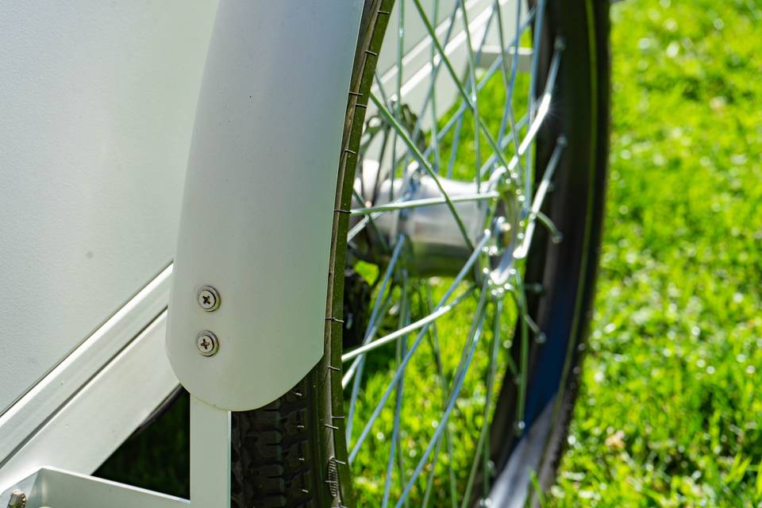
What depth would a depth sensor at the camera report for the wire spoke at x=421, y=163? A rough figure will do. Looking through the camera, the wire spoke at x=421, y=163 is about 33 inches away.
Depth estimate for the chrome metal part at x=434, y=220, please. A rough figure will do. Relative to the camera, the chrome metal part at x=434, y=220 sits at a depth of 38 inches.
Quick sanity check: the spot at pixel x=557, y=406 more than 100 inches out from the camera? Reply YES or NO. NO
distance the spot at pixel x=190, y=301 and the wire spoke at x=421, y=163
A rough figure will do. Going straight from the spot at pixel x=190, y=301 to the wire spoke at x=421, y=163 covers 8 inches.
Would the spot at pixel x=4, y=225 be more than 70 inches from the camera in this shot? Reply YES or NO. NO
